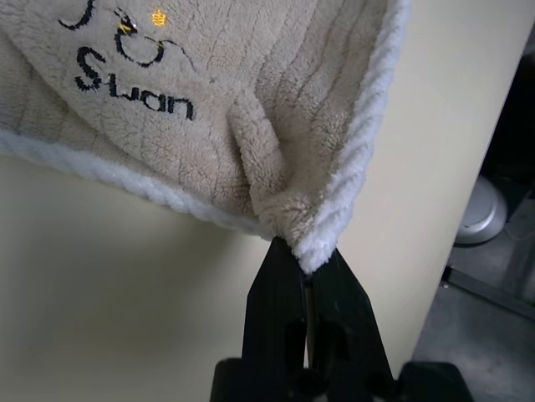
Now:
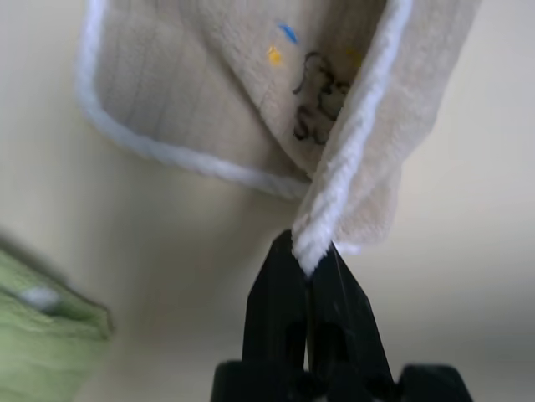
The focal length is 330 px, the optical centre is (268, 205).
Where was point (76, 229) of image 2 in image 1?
out of view
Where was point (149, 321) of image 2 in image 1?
out of view
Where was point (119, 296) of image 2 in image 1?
out of view
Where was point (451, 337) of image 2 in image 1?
hidden
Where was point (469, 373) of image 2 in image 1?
hidden
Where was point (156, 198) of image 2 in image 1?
out of view
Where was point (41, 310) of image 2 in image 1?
out of view
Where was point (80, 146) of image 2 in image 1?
out of view
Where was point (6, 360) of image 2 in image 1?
out of view
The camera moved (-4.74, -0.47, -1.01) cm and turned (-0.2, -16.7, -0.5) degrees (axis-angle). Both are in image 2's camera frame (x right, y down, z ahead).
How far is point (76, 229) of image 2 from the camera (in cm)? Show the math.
Same point in image 1: out of view, so can't triangulate
Depth by eye: about 15.9 cm
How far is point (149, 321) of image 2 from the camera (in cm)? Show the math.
Same point in image 1: out of view, so can't triangulate
Depth by eye: about 16.6 cm
